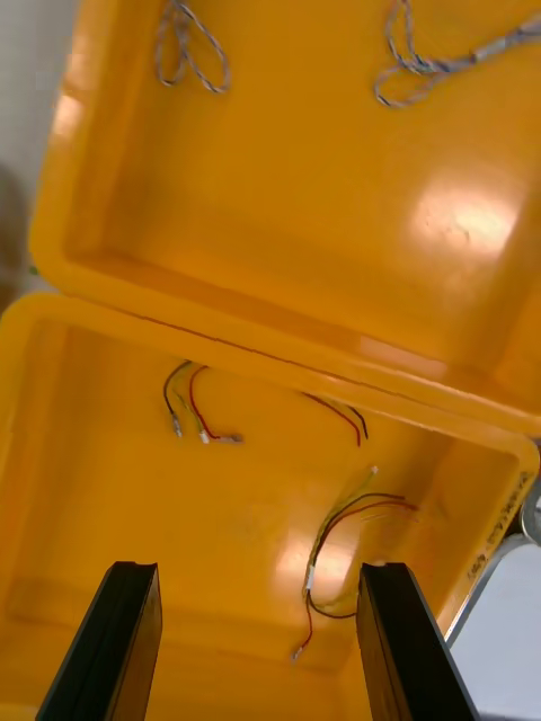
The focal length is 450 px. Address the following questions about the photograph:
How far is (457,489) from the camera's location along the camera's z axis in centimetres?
34.2

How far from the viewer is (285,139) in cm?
27.9

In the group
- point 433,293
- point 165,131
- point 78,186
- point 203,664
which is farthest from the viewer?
point 203,664

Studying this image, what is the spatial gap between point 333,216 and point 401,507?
0.791 feet

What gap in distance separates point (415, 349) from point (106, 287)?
0.22 metres

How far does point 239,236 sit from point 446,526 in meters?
0.27

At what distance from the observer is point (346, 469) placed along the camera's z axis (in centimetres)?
35.4

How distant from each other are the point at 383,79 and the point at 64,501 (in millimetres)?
367

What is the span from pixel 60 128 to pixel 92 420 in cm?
19.1

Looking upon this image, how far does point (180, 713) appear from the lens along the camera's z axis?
1.107ft

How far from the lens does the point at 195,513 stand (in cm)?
35.0

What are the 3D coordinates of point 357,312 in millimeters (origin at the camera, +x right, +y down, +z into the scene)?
(69, -34, 318)

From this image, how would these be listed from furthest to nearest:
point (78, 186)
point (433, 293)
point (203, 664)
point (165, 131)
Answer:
point (203, 664) → point (433, 293) → point (165, 131) → point (78, 186)

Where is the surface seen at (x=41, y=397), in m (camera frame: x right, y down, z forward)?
(-0.150, 0.025, 0.303)

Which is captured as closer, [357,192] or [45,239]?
[45,239]

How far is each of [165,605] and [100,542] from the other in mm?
81

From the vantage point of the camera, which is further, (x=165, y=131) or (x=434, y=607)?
(x=434, y=607)

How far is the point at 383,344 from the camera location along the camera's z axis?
1.065ft

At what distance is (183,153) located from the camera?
27.5 centimetres

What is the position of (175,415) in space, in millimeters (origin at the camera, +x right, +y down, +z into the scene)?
(-62, 40, 322)

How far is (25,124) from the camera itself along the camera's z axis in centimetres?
26.3

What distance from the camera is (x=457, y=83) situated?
0.28 m

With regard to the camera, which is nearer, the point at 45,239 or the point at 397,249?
the point at 45,239
